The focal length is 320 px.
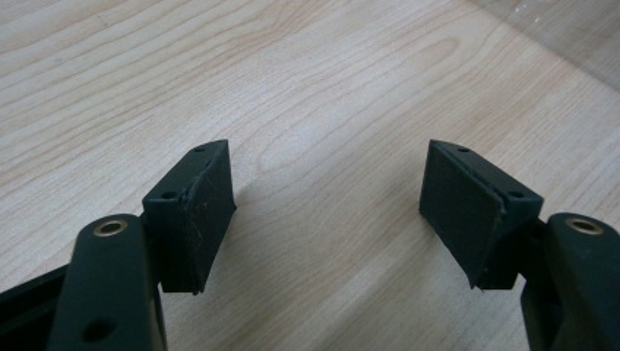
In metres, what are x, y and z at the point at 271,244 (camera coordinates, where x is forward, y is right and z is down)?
(0.099, -0.012, 0.022)

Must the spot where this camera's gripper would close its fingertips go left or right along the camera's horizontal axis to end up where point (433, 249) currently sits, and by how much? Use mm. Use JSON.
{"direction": "right", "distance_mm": 34}

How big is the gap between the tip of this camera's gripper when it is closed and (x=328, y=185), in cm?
0.8

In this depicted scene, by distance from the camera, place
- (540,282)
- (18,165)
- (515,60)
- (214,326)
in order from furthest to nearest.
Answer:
(515,60), (18,165), (214,326), (540,282)

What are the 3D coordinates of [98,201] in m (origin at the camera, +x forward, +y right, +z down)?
(0.105, -0.070, 0.008)

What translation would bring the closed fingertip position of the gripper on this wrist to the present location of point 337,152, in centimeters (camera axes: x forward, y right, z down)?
(0.7, 0.5, -0.4)

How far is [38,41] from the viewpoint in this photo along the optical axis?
0.135m

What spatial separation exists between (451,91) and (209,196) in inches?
4.06

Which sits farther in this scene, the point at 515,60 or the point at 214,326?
the point at 515,60

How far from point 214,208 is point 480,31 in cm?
14.0

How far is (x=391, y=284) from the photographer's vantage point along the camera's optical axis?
9.5 cm

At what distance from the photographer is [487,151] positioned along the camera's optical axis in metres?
0.116

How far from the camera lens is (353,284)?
3.73 inches

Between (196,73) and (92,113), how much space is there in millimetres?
41

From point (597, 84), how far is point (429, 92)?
0.234 feet

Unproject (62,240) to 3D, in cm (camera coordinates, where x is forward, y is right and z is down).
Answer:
(9.9, -7.8, 2.0)

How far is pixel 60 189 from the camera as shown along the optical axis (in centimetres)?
10.6

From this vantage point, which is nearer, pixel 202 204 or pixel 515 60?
pixel 202 204

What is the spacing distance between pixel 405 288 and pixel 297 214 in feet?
0.132

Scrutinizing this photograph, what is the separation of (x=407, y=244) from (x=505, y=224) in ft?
0.133

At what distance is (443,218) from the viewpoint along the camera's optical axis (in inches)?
3.32

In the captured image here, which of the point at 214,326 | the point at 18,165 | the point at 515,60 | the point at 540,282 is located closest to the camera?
the point at 540,282

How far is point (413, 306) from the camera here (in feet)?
0.303

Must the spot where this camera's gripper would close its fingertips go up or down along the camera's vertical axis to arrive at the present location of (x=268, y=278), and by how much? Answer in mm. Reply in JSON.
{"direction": "down", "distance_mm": 35}

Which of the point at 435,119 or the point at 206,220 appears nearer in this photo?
the point at 206,220

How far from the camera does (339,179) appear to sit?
0.110 meters

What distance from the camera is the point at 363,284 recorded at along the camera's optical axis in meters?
0.095
